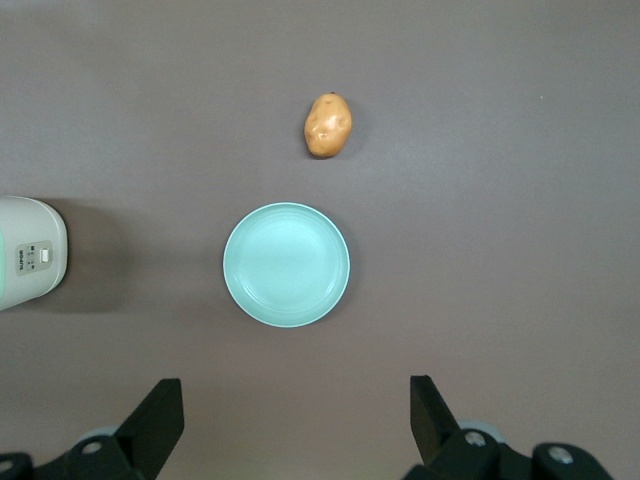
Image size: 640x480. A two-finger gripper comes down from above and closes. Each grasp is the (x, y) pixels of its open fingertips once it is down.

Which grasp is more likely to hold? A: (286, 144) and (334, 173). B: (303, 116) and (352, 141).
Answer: B

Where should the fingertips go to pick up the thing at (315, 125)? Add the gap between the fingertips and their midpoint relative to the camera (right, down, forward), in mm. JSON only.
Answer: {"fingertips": [[302, 115], [354, 138]], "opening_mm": 86, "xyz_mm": [6, -170, 579]}

